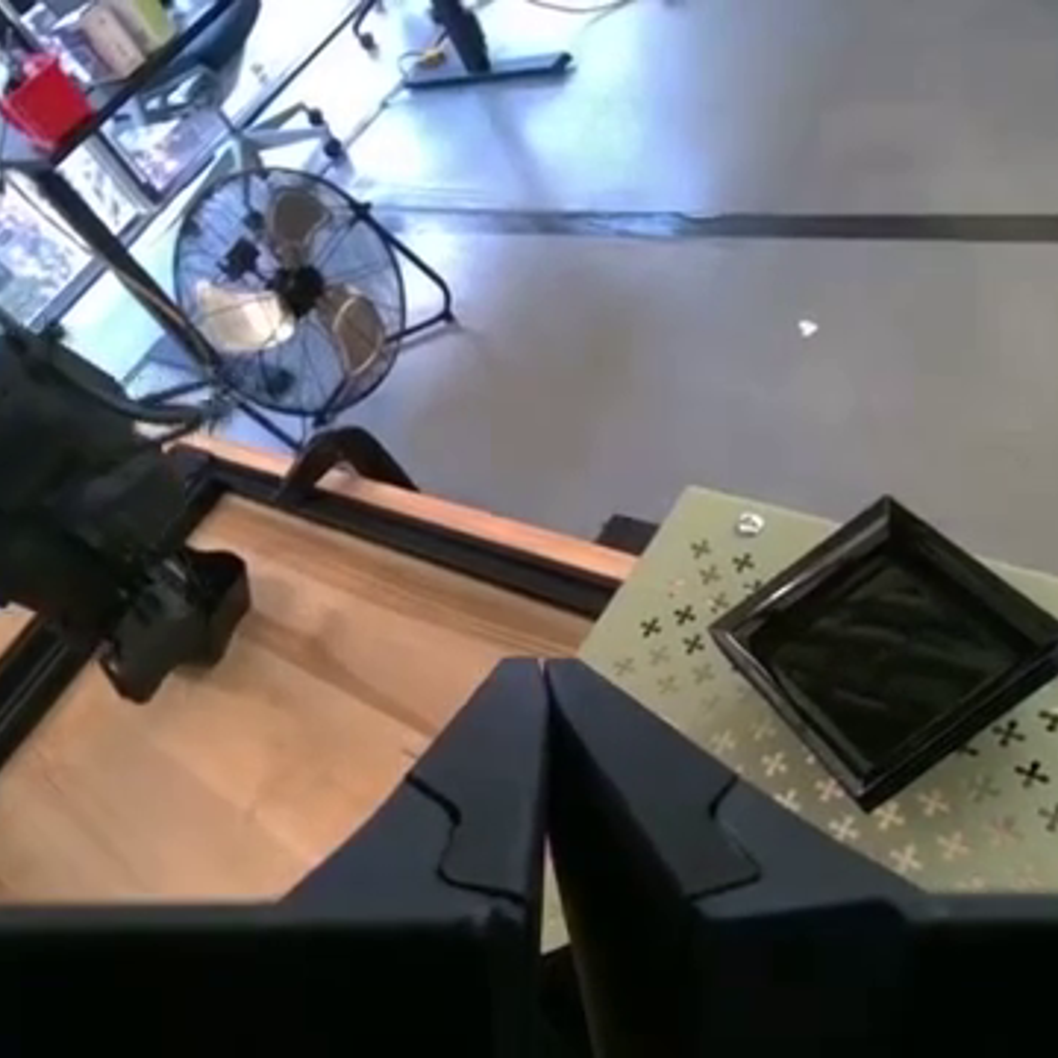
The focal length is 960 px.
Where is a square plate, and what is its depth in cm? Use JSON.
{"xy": [886, 645], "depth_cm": 24.3}
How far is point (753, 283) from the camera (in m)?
1.971
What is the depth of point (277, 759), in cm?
55.7
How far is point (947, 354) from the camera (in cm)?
161.7
